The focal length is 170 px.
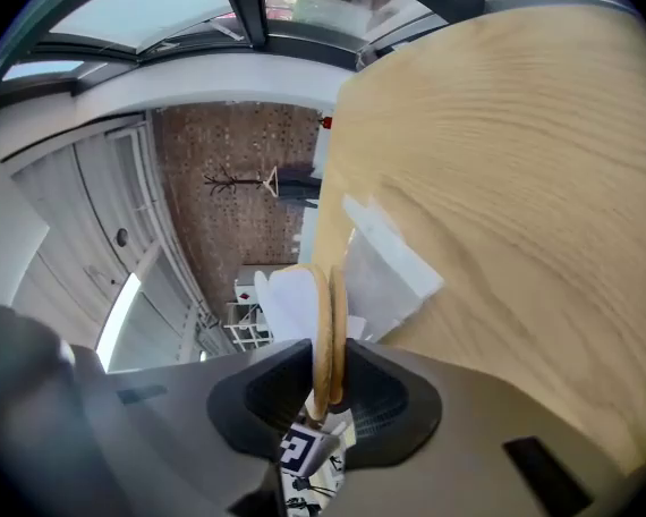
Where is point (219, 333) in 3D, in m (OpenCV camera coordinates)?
(-2.957, 2.143, 4.275)

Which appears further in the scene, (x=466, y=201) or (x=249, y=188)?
(x=249, y=188)

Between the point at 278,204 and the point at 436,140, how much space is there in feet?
8.637

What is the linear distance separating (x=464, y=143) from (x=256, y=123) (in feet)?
7.856

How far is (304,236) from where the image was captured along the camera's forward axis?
302.1 centimetres

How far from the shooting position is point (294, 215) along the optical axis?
8.842 ft

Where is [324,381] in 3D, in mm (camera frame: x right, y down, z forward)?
(1, 72, 89)

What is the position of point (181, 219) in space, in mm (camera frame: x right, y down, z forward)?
(-2233, -610, 2259)

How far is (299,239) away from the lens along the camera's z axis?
9.991 feet

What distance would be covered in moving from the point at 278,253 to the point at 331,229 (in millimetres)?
2934

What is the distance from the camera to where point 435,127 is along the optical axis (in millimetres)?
95

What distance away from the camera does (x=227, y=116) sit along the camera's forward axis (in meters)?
1.530

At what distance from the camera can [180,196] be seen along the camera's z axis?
79.75 inches

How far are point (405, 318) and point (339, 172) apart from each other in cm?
26.7

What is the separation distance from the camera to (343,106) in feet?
0.838

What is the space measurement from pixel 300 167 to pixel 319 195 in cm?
48.0

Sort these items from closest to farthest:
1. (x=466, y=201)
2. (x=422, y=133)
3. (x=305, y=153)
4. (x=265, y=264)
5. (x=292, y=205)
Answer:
(x=466, y=201), (x=422, y=133), (x=305, y=153), (x=292, y=205), (x=265, y=264)

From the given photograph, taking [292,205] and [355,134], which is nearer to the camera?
[355,134]

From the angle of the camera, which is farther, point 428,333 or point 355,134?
point 355,134

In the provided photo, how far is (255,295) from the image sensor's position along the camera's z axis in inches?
114.31

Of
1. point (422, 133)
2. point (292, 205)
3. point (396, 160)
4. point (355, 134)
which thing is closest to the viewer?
point (422, 133)

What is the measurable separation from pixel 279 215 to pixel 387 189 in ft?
8.741

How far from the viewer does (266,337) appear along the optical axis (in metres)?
4.214
